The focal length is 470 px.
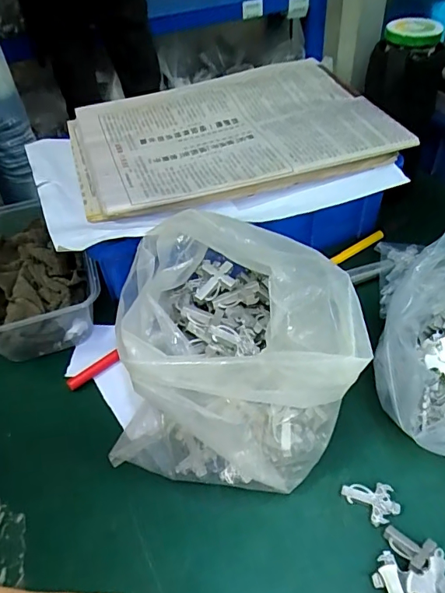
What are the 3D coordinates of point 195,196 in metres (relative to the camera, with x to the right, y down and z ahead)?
(-0.021, -0.076, 0.356)

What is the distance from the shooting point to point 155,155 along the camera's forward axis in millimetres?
401

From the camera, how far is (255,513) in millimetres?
293

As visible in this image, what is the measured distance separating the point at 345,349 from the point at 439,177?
363mm

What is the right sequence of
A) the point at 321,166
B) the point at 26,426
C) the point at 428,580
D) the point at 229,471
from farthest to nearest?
the point at 321,166
the point at 26,426
the point at 229,471
the point at 428,580

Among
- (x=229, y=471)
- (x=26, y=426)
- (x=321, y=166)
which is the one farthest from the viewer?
(x=321, y=166)

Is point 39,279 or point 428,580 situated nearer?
point 428,580

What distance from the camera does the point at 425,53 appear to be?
39.7cm

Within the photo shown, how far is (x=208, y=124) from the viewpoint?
42.9cm

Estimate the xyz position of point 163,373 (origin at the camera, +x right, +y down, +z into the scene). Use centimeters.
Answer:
(-3.4, 4.5, 27.0)

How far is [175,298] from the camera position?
0.314 metres

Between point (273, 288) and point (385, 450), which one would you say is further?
point (385, 450)

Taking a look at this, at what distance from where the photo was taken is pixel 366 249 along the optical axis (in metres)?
0.454

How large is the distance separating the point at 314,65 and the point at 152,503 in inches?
17.77

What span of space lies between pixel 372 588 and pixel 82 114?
1.503 ft

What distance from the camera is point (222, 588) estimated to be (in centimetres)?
26.4

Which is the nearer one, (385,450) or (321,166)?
(385,450)

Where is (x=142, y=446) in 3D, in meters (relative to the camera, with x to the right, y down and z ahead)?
(-0.056, 0.104, 0.324)

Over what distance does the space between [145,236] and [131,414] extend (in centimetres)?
13.2

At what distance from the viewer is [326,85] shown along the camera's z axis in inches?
18.30

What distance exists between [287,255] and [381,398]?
129 millimetres

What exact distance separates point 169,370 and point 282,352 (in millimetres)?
66

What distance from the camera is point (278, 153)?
39.0 centimetres
